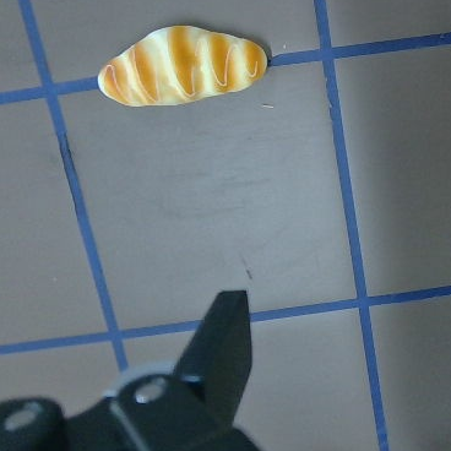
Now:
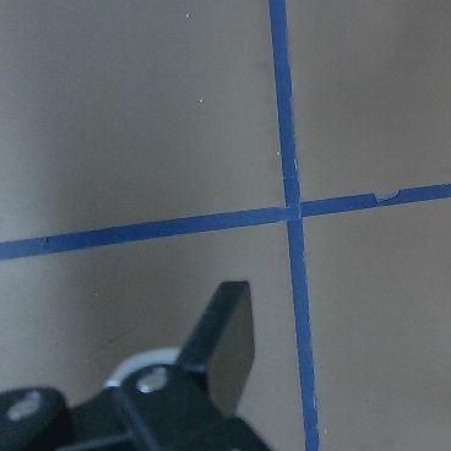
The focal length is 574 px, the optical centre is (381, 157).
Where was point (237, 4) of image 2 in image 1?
out of view
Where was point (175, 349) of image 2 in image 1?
out of view
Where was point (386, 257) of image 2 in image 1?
out of view
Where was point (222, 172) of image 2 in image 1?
out of view
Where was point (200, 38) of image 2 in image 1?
out of view
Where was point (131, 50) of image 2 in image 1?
out of view
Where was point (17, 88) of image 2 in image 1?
out of view
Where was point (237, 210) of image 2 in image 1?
out of view
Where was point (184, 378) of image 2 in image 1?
on the gripper
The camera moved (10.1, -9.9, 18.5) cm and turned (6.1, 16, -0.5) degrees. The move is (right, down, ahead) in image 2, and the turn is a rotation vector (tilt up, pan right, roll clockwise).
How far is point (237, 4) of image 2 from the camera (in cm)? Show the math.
Same point in image 1: out of view, so can't triangulate
Depth ≈ 33.6 cm
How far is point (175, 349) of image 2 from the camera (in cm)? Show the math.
Same point in image 1: out of view, so can't triangulate
Depth ≈ 35.3 cm
